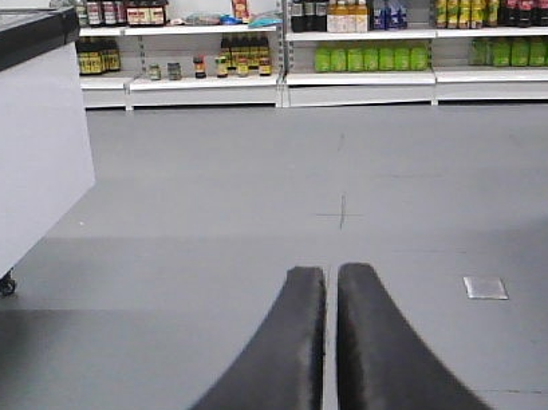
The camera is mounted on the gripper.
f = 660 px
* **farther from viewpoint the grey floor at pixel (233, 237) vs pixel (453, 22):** pixel (453, 22)
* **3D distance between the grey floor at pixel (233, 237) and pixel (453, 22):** 7.2 ft
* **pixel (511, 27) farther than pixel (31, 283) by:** 5.2 ft
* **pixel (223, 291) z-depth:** 6.7 ft
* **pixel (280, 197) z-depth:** 8.8 ft
